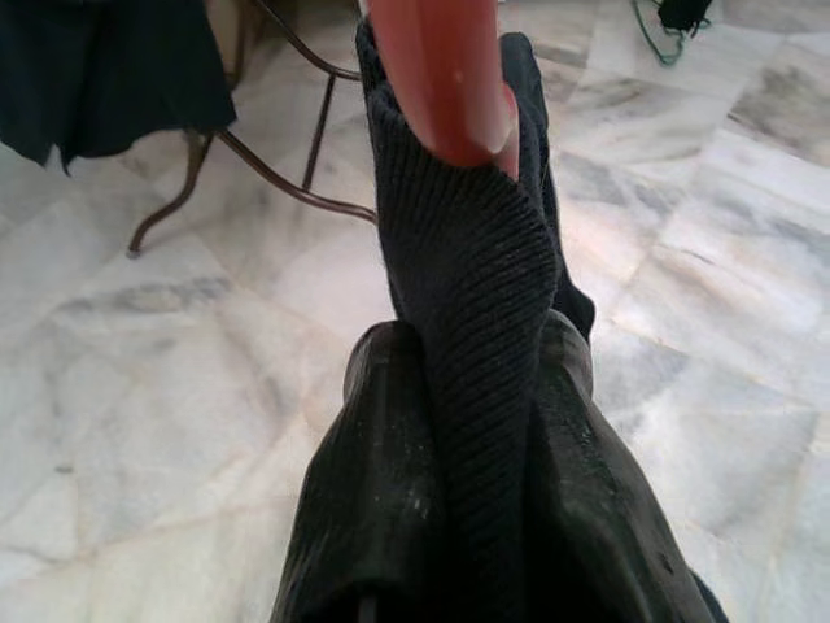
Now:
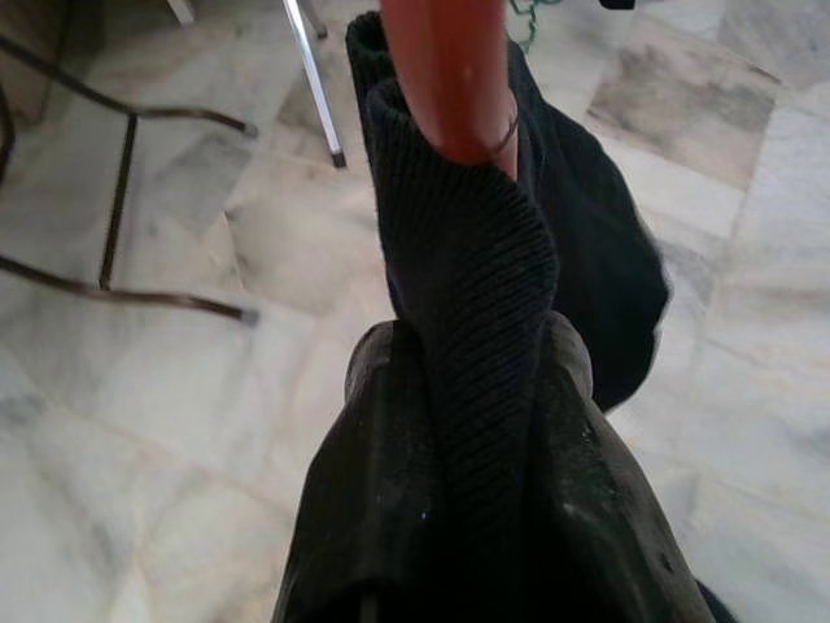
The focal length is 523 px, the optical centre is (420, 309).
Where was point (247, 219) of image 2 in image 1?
hidden
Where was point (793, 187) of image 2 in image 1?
out of view
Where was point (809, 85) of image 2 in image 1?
out of view
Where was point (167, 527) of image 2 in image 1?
[328, 388]
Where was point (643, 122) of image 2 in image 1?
[783, 128]
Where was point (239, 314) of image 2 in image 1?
hidden
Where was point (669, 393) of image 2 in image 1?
[793, 345]
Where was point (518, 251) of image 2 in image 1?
on the gripper
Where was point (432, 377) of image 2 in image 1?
on the gripper
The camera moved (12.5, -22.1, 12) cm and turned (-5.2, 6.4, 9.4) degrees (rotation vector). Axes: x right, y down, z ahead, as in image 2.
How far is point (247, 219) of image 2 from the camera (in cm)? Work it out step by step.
In image 1: hidden, so can't triangulate
Depth ≈ 95.5 cm
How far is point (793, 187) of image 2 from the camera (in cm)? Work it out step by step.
In image 1: out of view, so can't triangulate
Depth ≈ 84.4 cm
